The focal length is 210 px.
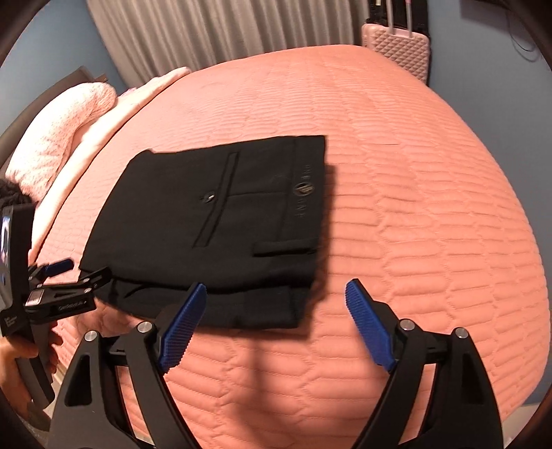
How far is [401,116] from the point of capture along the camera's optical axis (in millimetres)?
270

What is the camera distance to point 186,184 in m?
0.240

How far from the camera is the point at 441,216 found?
0.533 ft

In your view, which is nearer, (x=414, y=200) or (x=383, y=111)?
(x=414, y=200)

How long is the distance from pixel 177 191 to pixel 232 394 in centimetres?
22.0

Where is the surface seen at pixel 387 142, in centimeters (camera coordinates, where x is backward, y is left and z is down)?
(-23.8, -15.3, -10.9)

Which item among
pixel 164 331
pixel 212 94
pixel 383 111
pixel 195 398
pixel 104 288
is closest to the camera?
pixel 164 331

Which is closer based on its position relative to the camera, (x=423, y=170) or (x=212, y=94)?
(x=423, y=170)

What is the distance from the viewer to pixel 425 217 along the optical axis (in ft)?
0.549

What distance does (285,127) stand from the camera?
11.90 inches

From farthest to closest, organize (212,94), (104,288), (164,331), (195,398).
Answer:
(212,94) > (104,288) > (195,398) > (164,331)

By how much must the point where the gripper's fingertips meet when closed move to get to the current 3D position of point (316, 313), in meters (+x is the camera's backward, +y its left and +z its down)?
(-0.016, -0.032, 0.029)

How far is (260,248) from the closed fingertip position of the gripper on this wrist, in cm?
3.2

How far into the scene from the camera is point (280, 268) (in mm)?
139

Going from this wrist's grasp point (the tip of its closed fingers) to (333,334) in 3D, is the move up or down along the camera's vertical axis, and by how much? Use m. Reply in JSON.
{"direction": "down", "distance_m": 0.041}

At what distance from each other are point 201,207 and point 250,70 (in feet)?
2.018

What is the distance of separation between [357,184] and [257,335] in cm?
17.1

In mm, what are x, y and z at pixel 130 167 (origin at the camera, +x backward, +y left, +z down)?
(-310, 253, -102)

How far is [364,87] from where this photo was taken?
13.74 inches

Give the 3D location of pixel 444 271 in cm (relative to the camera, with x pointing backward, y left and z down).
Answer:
(-13.3, -14.7, 4.0)

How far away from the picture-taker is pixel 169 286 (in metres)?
0.167

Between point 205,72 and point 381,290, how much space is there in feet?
3.594

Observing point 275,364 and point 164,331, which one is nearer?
point 164,331

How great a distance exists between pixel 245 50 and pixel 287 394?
64.42 inches

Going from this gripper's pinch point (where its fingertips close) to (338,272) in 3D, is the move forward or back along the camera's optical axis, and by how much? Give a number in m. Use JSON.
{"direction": "forward", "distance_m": 0.030}

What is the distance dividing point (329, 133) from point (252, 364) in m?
0.283

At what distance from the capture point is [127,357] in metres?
0.051
